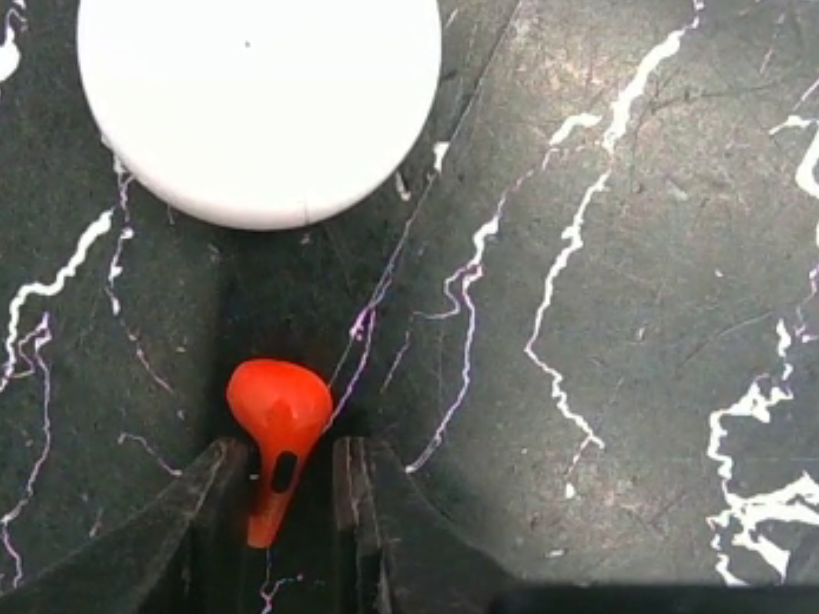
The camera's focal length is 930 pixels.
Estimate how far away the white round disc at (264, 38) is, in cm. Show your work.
Real span ≈ 4.8 cm
Edge pixels: (79, 38), (440, 38)
Span in the image = 440 - 79 = 361 px
Depth = focal length * real span / span in the image = 930 * 4.8 / 361 = 12.4 cm
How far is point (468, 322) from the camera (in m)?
0.15
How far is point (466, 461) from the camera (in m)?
0.15
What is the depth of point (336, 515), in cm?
15.5
